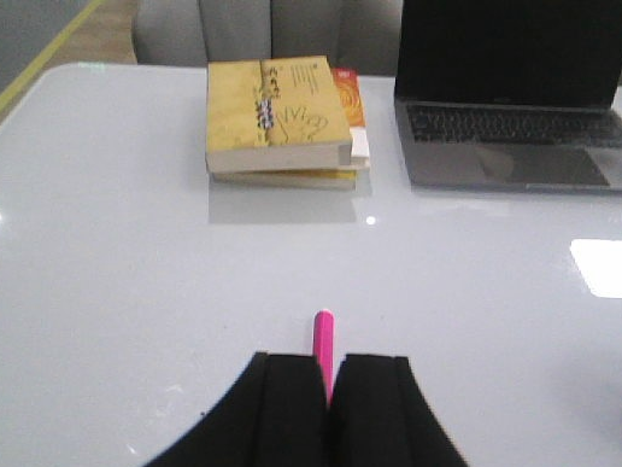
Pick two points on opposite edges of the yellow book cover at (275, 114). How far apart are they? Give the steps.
Physical span ~ 14.3 cm
Opposite edges: (208, 117), (344, 111)
Span in pixels = sqrt((344 - 208)**2 + (117 - 111)**2) = 136 px
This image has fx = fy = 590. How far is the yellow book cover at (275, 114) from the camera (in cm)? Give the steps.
Depth = focal length * physical span / span in pixels = 590 * 14.3 / 136 = 62.0 cm
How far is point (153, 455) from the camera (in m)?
0.390
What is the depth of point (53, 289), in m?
0.501
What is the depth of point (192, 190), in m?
0.620
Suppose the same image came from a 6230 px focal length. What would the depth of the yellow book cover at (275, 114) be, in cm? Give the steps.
Depth = focal length * physical span / span in pixels = 6230 * 14.3 / 136 = 655.1 cm
